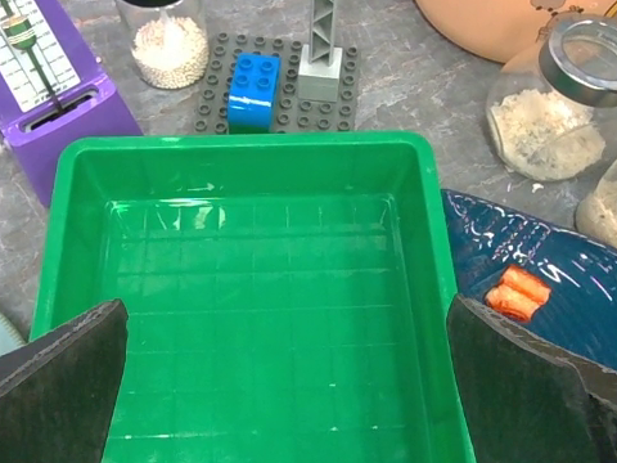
The side-to-side move that centers the gripper on the silver-lidded jar at x=564, y=104 is 181 millimetres right.
From the end effector fingertips to the black-lidded jar at x=171, y=4 it is 321 millimetres.
In the pointing direction, the distance still to close between the jaws and the silver-lidded jar at x=564, y=104 is 223 millimetres.
For the fingers to line up with the tray at x=261, y=239, the hand should shift 21 millimetres left.
Counting only the direction the gripper points, the tray at x=261, y=239 is ahead of the jaw tips by 180 millimetres.
